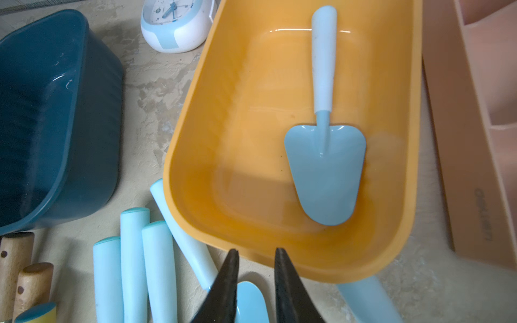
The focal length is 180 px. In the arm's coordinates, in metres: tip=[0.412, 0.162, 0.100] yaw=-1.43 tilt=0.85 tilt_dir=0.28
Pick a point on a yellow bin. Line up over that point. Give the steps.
Yellow bin: pixel (232, 199)
Where the gripper would land: (261, 259)
Offset right in the picture ≈ -0.037 m
Offset up in the picture ≈ 0.046 m
Picture right, in the arm's axes = (cos(yaw), sin(yaw)) = (cos(-1.43), sin(-1.43)) = (0.140, -0.990)
Picture up, in the arm's axes = (-sin(yaw), cos(yaw)) = (0.990, 0.140)
Move = offset right · picture right + offset up · picture up = -0.037 · (0.140, -0.990) + 0.046 · (0.990, 0.140) = (0.040, 0.043) m
Goal = tip + move = (0.412, 0.162) + (0.040, 0.043) = (0.452, 0.205) m
Length of the move = √(0.040² + 0.043²) = 0.059 m
Lined up to begin with (within 0.02 m)? 0.059 ≥ 0.02, so no
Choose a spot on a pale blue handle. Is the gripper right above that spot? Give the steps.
Pale blue handle: pixel (325, 15)
Where the gripper would land: (261, 259)
Offset right in the picture ≈ 0.066 m
Offset up in the picture ≈ 0.210 m
Picture right, in the arm's axes = (cos(yaw), sin(yaw)) = (cos(-1.43), sin(-1.43)) = (0.140, -0.990)
Picture up, in the arm's axes = (-sin(yaw), cos(yaw)) = (0.990, 0.140)
Move = offset right · picture right + offset up · picture up = 0.066 · (0.140, -0.990) + 0.210 · (0.990, 0.140) = (0.217, -0.036) m
Goal = tip + move = (0.412, 0.162) + (0.217, -0.036) = (0.629, 0.126) m
Length of the move = √(0.217² + (-0.036)²) = 0.220 m
Lined up (within 0.02 m)? 0.220 ≥ 0.02, so no
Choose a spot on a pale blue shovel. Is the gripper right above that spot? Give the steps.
Pale blue shovel: pixel (325, 150)
Where the gripper would land: (261, 259)
Offset right in the picture ≈ 0.056 m
Offset up in the picture ≈ 0.084 m
Picture right, in the arm's axes = (cos(yaw), sin(yaw)) = (cos(-1.43), sin(-1.43)) = (0.140, -0.990)
Picture up, in the arm's axes = (-sin(yaw), cos(yaw)) = (0.990, 0.140)
Move = offset right · picture right + offset up · picture up = 0.056 · (0.140, -0.990) + 0.084 · (0.990, 0.140) = (0.091, -0.044) m
Goal = tip + move = (0.412, 0.162) + (0.091, -0.044) = (0.503, 0.118) m
Length of the move = √(0.091² + (-0.044)²) = 0.101 m
Lined up (within 0.02 m)? 0.101 ≥ 0.02, so no
